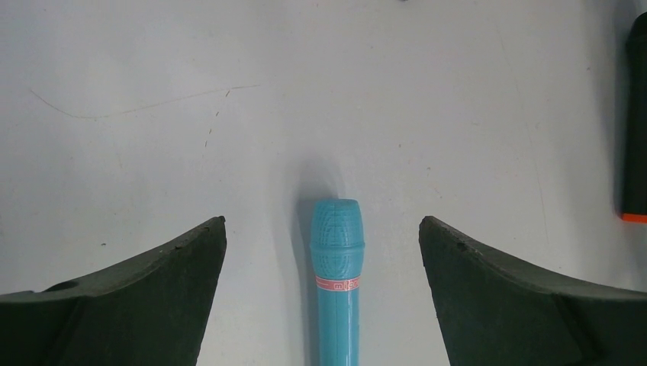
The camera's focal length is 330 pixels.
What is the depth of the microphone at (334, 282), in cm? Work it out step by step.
Real size: about 3.4 cm
Endpoints: (316, 282), (358, 282)
Apparent size = 358 - 316 = 42 px
Depth = focal length * real size / apparent size = 330 * 3.4 / 42 = 26.7 cm
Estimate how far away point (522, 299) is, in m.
0.072
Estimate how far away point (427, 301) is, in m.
0.319
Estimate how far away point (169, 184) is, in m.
0.260
